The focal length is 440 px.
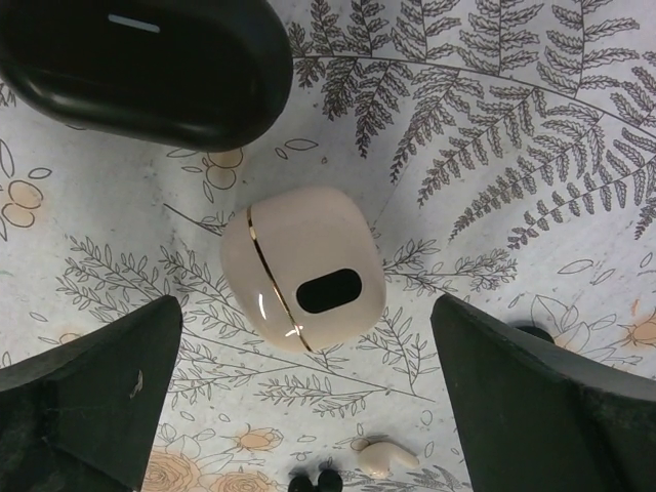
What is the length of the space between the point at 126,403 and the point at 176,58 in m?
0.08

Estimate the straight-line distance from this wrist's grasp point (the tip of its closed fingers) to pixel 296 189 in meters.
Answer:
0.04

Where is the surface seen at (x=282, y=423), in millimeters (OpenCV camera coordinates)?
(-20, 78, 193)

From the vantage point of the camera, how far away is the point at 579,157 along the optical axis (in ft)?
0.46

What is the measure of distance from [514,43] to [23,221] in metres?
0.15

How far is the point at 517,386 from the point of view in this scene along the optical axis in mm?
91

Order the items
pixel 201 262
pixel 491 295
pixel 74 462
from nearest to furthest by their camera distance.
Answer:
pixel 74 462, pixel 201 262, pixel 491 295

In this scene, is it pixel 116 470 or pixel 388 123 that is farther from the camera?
pixel 388 123

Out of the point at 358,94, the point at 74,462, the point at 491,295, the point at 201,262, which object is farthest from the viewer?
the point at 491,295

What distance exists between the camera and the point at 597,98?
0.428 ft

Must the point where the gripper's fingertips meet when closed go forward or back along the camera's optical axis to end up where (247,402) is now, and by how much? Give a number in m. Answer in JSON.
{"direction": "forward", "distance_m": 0.034}

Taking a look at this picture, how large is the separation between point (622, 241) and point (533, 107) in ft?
0.21

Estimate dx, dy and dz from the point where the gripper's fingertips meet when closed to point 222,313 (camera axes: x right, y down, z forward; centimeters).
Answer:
(-3.0, 0.4, 0.8)

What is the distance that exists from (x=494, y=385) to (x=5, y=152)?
142 mm

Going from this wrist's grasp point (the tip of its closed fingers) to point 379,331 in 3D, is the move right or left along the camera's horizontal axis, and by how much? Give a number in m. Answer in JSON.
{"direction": "right", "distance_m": 0.027}

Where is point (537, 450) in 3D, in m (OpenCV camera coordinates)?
(0.039, 0.038, 0.083)

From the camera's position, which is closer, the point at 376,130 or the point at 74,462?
the point at 74,462

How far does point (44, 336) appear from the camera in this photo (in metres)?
0.15

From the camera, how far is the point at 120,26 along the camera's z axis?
3.41 inches

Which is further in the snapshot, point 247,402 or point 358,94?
point 247,402

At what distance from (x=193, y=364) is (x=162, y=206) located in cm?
6.8

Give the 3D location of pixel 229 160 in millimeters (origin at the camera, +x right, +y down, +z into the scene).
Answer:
(-29, -25, 128)

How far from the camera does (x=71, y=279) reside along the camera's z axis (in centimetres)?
14.3

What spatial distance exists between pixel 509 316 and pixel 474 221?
0.05 metres

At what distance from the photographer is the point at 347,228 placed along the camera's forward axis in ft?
0.40

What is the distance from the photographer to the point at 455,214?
14.6 cm

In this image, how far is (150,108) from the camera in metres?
0.10
